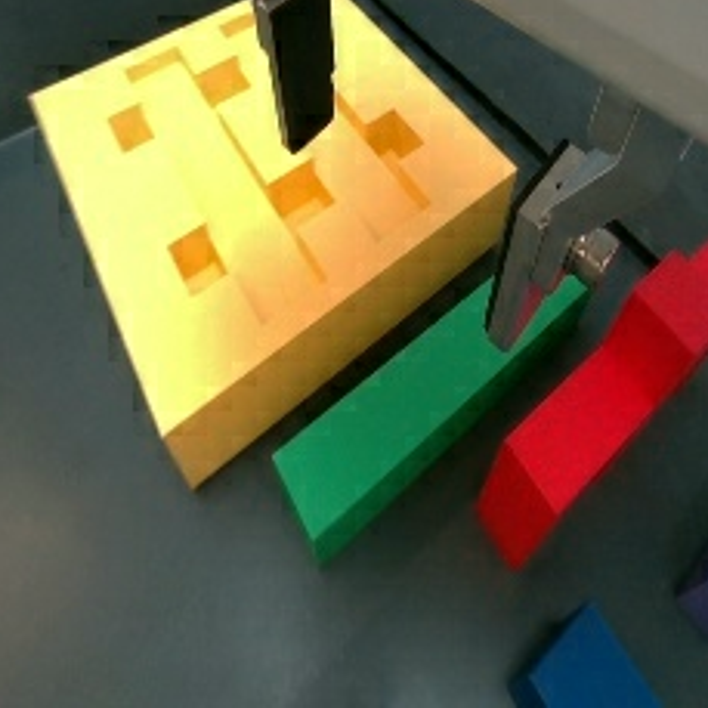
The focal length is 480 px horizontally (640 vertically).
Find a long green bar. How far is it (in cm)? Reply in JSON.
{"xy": [366, 449], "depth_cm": 23.1}
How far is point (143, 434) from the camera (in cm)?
27.1
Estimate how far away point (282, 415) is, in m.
0.273
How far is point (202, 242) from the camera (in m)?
0.278
